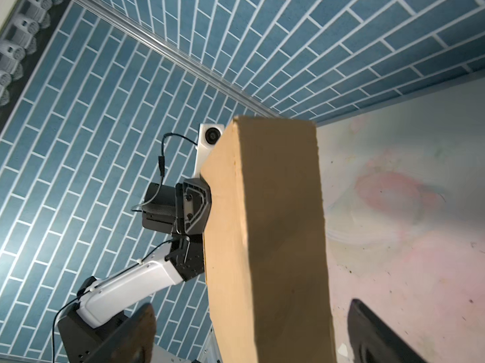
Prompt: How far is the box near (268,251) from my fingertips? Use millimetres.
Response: 26

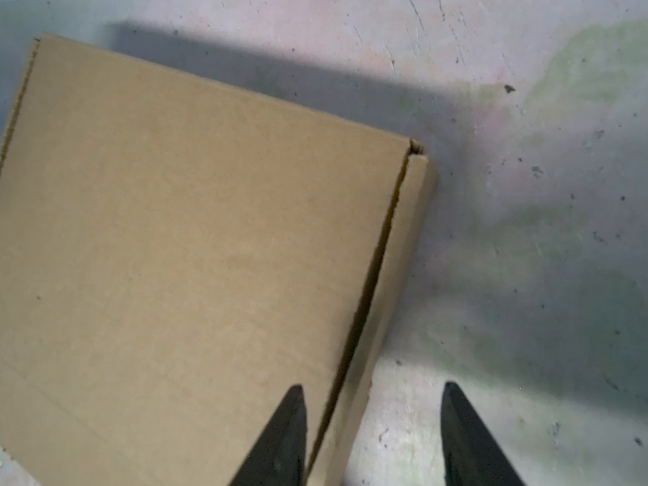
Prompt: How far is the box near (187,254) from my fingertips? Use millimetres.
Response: 85

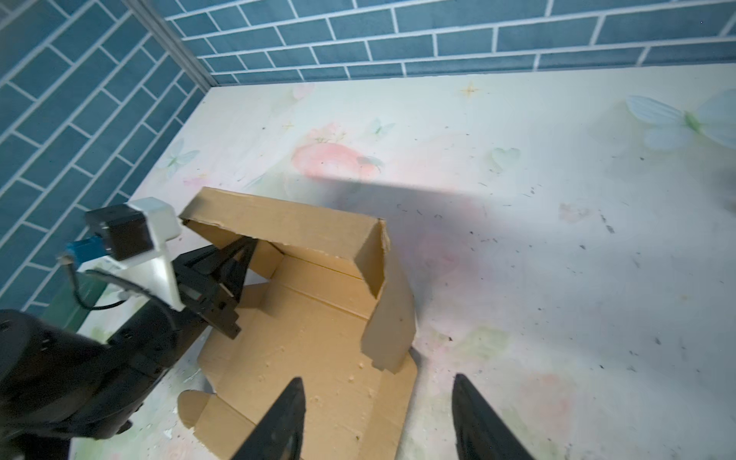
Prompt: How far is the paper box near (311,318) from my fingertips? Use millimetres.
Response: 240

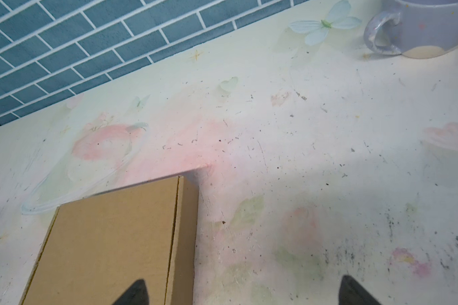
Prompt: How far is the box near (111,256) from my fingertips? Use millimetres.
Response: 221

